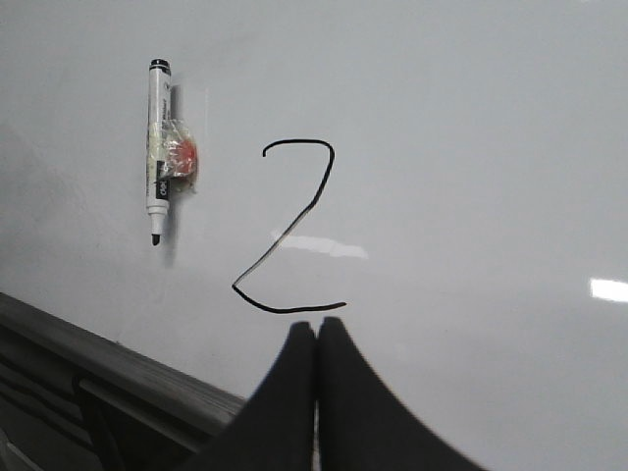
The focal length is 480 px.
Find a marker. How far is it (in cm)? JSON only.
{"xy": [158, 190], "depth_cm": 34.1}
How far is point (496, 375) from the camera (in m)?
0.223
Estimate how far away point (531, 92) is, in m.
0.233
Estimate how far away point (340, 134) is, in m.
0.287
